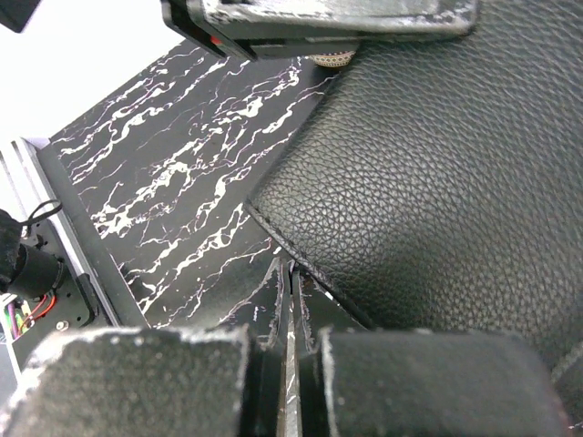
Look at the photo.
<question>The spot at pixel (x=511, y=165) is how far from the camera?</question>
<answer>Approx. 4.1 inches.</answer>
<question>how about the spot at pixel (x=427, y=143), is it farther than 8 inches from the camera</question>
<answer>No.</answer>
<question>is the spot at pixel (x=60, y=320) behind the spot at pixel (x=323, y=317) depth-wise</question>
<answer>Yes.</answer>
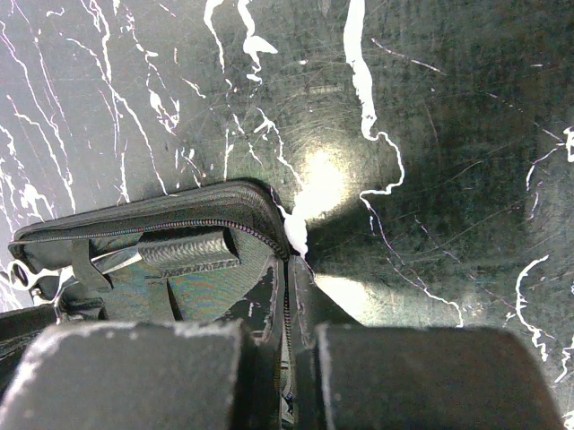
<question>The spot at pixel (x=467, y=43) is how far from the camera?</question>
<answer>Approx. 4.0 inches.</answer>
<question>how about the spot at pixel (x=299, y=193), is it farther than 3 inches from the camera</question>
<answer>Yes.</answer>
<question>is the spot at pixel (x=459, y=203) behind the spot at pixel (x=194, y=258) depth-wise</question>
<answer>No.</answer>
